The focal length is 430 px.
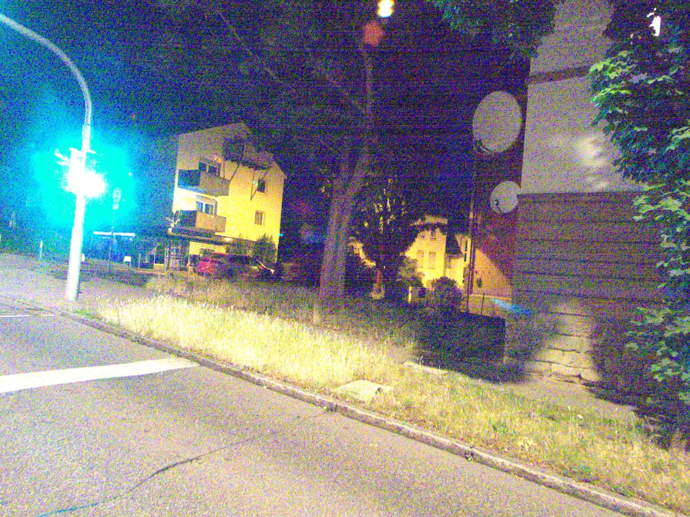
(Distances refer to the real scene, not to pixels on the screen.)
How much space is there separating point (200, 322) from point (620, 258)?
676 centimetres

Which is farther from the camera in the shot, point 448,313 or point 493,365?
point 448,313

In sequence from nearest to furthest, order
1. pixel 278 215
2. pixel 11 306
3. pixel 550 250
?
pixel 550 250 → pixel 11 306 → pixel 278 215

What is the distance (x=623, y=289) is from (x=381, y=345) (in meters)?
4.20

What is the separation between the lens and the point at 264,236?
3305 cm

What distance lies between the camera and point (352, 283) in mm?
20672

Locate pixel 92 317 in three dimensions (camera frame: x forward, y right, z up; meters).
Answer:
(7.66, -4.44, -1.01)

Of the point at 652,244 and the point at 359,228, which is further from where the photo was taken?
the point at 359,228

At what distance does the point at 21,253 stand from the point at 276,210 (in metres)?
19.0

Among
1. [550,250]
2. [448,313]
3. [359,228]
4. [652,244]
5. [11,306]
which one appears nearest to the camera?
[652,244]

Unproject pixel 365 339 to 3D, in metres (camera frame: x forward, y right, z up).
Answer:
(8.67, 0.44, -1.61)

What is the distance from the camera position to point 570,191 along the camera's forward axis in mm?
6873

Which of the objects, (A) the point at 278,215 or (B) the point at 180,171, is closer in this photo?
(B) the point at 180,171

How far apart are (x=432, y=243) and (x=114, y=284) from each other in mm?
32595

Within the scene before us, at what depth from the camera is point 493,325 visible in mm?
13705

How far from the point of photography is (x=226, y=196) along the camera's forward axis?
33448mm

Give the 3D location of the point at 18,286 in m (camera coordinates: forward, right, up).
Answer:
(11.03, -8.19, -0.68)

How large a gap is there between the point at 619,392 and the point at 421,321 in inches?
250

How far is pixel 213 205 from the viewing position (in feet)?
108

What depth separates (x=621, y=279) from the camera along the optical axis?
20.8ft

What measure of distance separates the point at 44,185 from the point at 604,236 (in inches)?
1801

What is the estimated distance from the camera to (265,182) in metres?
37.3

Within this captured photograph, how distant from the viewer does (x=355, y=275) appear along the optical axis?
68.6 feet
